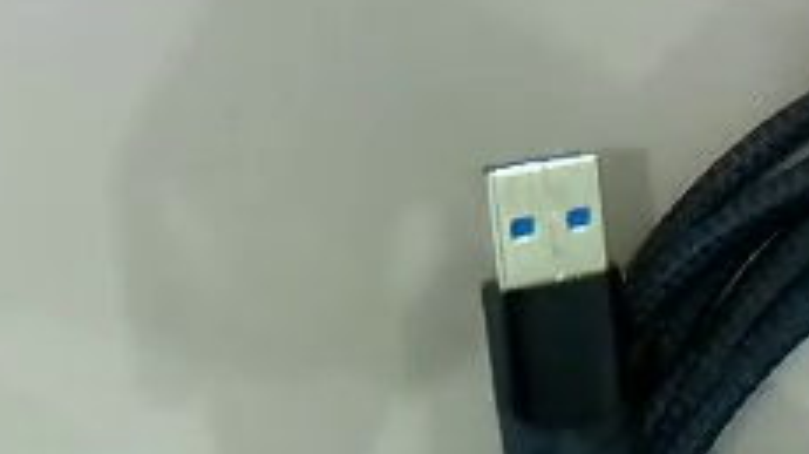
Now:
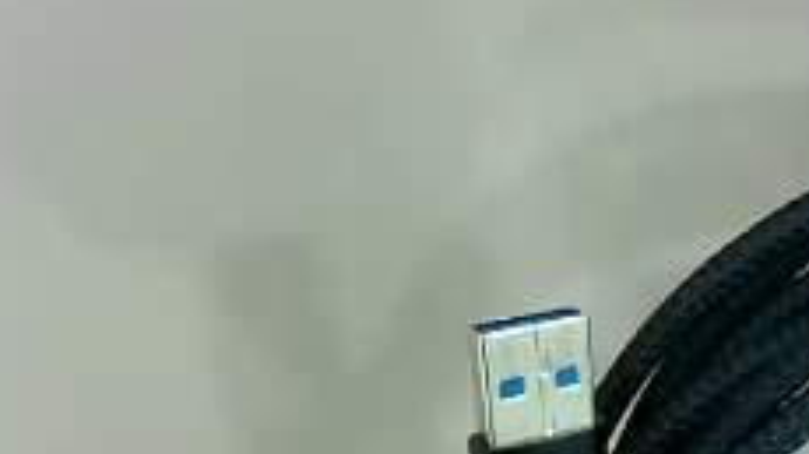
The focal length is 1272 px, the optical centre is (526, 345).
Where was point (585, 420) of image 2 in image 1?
moved
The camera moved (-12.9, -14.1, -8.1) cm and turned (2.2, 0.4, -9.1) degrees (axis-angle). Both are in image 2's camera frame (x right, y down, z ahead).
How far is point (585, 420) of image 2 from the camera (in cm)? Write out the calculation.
Same point in image 1: it moved, so can't triangulate
Depth ≈ 13.0 cm
